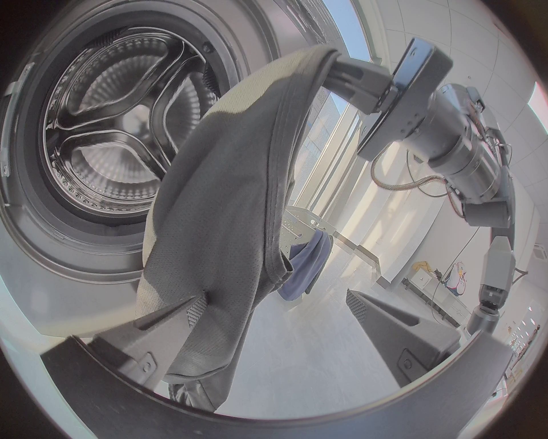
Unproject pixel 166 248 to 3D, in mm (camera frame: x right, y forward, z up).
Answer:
(-74, 87, -20)

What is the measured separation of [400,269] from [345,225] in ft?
3.51

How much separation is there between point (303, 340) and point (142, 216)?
25.45 inches

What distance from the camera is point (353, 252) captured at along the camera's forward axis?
2170 mm

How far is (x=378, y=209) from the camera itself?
1.96 meters

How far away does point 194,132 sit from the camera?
0.273ft

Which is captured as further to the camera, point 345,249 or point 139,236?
point 345,249

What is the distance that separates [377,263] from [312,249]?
203.9cm

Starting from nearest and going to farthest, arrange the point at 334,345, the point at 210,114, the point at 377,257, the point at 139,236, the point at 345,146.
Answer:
the point at 210,114 → the point at 139,236 → the point at 334,345 → the point at 345,146 → the point at 377,257

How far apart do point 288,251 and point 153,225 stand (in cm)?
56.9

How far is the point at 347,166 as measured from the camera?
6.254ft

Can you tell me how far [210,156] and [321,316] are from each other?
0.81 meters

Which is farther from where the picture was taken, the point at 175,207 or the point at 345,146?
the point at 345,146

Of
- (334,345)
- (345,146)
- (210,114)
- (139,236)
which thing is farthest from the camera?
(345,146)

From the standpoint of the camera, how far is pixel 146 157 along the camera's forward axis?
320 mm

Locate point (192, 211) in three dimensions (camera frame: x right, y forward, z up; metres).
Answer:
(-0.052, 0.087, 0.005)

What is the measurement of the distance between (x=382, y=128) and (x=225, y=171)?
112mm

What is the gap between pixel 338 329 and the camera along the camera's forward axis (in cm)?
58.8

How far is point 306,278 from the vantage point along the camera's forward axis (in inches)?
23.85

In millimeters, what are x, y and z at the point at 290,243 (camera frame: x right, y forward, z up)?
(71, 620, -102)

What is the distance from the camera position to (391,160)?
1.80 meters

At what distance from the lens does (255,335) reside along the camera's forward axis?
420 mm

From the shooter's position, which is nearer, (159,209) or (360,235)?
(159,209)
